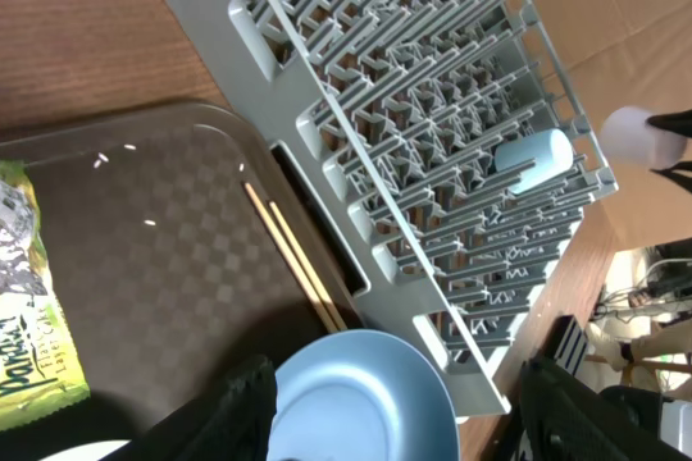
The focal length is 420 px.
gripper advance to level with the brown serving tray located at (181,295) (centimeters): 17
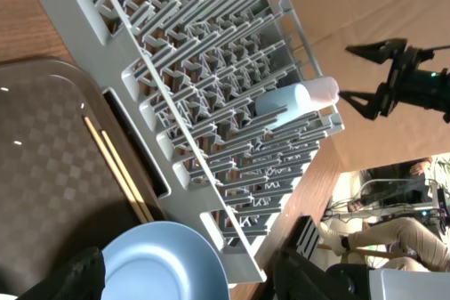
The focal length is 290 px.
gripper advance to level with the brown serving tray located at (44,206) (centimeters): 17
